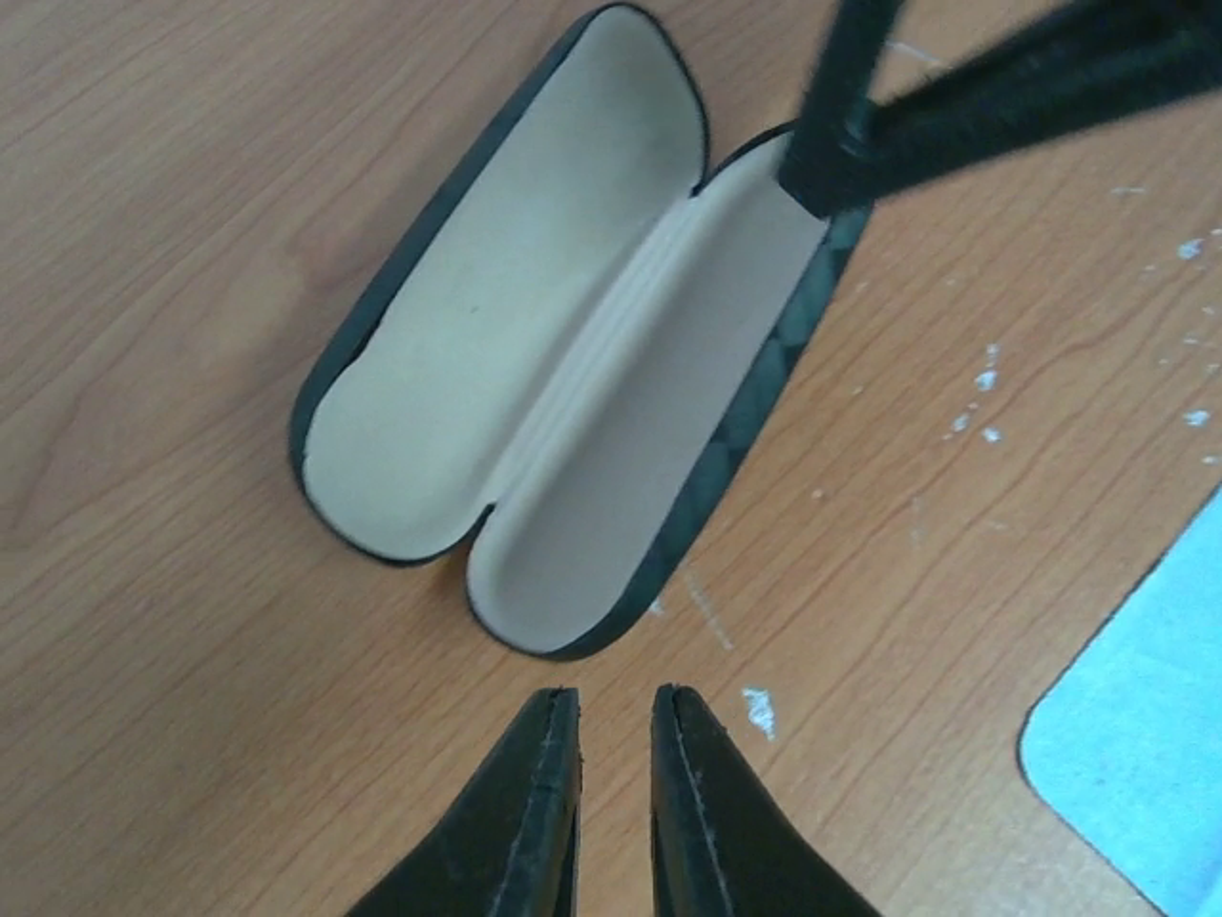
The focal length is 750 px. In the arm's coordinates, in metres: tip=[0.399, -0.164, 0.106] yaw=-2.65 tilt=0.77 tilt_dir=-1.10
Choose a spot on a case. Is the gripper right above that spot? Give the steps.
Case: at (558, 371)
Spot straight below the gripper: (609, 728)
Offset right in the image: about -0.014 m
Offset up in the image: about 0.093 m
Image right, in the arm's axes = (cos(yaw), sin(yaw)) = (cos(-2.65), sin(-2.65)) = (-0.882, -0.472)
Image up, in the arm's axes = (-sin(yaw), cos(yaw)) = (0.472, -0.882)
Move = offset right * image right + offset up * image up = -0.014 * (-0.882, -0.472) + 0.093 * (0.472, -0.882) = (0.056, -0.075) m
Goal = tip + move = (0.399, -0.164) + (0.056, -0.075) = (0.455, -0.239) m
Distance to move = sqrt(0.056^2 + (-0.075)^2) = 0.094 m
Lined up (within 0.02 m)? 0.094 >= 0.02, so no
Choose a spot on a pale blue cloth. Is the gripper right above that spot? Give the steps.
Pale blue cloth: at (1121, 744)
Spot straight below the gripper: (609, 728)
Offset right in the image: about 0.127 m
Offset up in the image: about -0.004 m
Image right, in the arm's axes = (cos(yaw), sin(yaw)) = (cos(-2.65), sin(-2.65)) = (-0.882, -0.472)
Image up, in the arm's axes = (-sin(yaw), cos(yaw)) = (0.472, -0.882)
Move = offset right * image right + offset up * image up = 0.127 * (-0.882, -0.472) + (-0.004) * (0.472, -0.882) = (-0.114, -0.056) m
Goal = tip + move = (0.399, -0.164) + (-0.114, -0.056) = (0.285, -0.220) m
Distance to move = sqrt((-0.114)^2 + (-0.056)^2) = 0.127 m
Lined up (within 0.02 m)? 0.127 >= 0.02, so no
